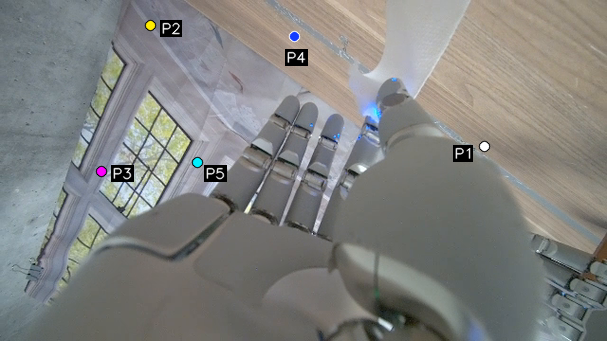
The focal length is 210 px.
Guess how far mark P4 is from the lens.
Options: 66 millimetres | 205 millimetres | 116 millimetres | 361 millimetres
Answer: 361 millimetres
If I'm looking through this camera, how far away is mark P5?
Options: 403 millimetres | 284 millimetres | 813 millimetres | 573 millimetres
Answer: 573 millimetres
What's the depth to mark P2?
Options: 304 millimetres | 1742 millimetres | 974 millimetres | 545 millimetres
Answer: 545 millimetres
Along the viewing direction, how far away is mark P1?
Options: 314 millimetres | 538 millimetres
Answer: 314 millimetres
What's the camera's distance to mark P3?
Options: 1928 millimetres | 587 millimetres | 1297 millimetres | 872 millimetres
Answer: 587 millimetres
